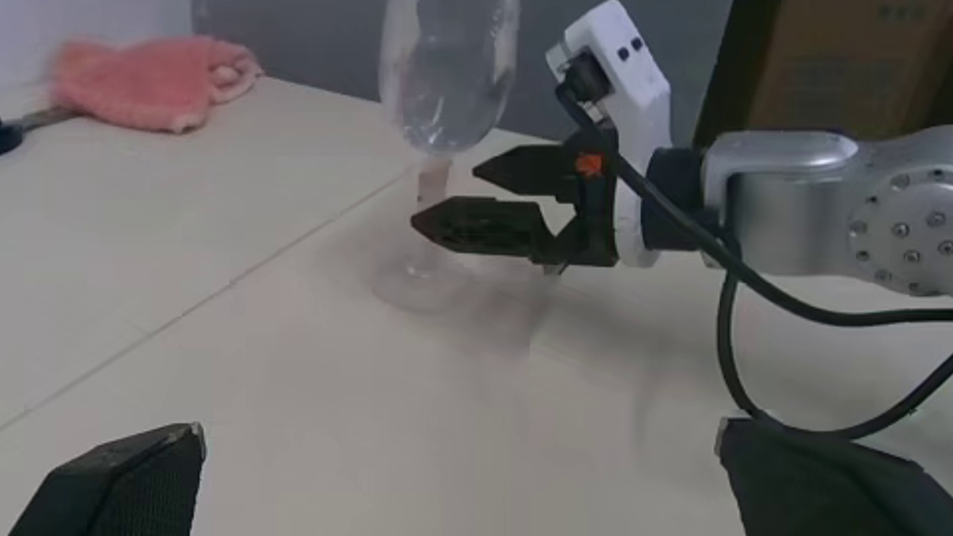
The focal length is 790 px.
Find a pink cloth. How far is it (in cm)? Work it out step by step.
Pixel: (151, 86)
Edges: (52, 90), (255, 81)
Size in pixels = √((255 - 52)² + (90 - 81)²) = 203 px
True size ≈ 19.4 cm
Distance = focal length · true size / size in pixels = 790 · 19.4 / 203 = 75.5 cm
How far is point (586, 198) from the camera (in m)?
0.362
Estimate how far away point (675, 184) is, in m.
0.346
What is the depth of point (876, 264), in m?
0.319
